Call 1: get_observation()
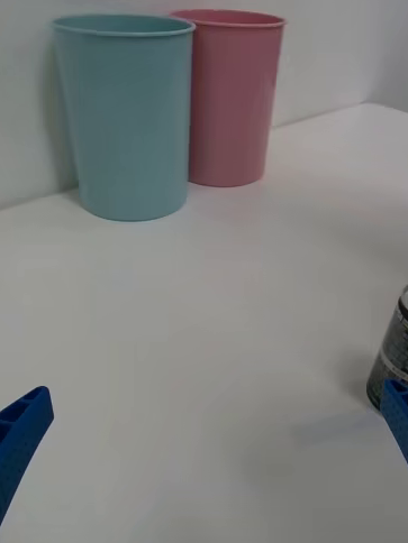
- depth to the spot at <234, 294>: 0.465 m
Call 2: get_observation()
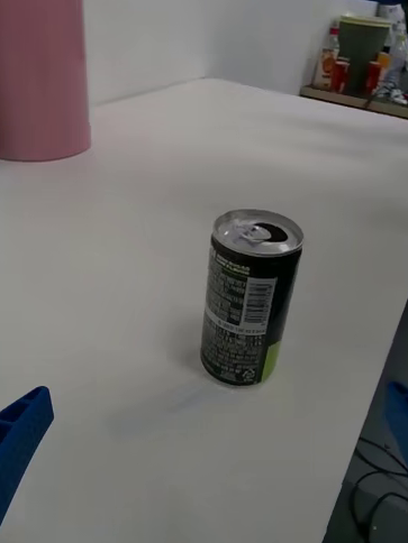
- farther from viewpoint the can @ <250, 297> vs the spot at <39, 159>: the spot at <39, 159>
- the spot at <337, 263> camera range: 0.420 m
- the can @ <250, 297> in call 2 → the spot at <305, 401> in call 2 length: 0.086 m
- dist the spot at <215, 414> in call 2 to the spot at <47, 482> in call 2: 0.097 m
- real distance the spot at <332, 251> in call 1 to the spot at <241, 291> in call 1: 0.142 m
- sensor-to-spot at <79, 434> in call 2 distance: 0.249 m
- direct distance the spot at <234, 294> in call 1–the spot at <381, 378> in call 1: 0.177 m
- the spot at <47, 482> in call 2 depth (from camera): 0.225 m
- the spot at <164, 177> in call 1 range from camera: 0.562 m
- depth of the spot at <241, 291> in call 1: 0.471 m
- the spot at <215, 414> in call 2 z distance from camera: 0.266 m
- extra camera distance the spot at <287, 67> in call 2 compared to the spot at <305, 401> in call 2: 1.163 m
